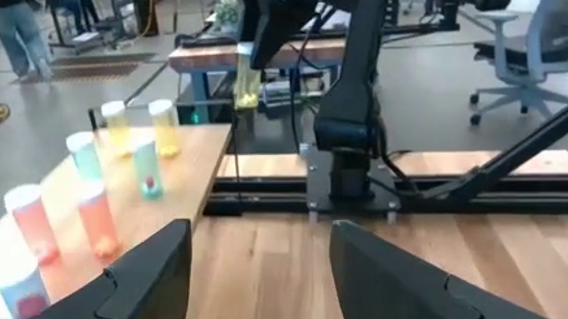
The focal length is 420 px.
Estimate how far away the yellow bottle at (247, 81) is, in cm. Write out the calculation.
Actual span ≈ 5.9 cm
Opposite edges: (247, 42), (247, 107)
Span in the image = 107 − 42 = 65 px
Distance = focal length × actual span ÷ span in the image = 420 × 5.9 ÷ 65 = 38.1 cm
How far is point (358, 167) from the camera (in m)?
0.575
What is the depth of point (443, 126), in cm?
254.1
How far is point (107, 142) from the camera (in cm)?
55.0
